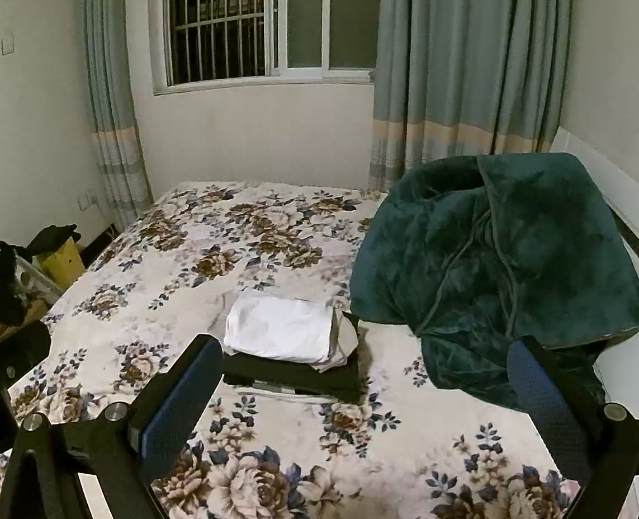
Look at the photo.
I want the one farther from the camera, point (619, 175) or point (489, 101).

point (489, 101)

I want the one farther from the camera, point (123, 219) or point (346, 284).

point (123, 219)

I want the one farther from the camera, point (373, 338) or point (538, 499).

point (373, 338)

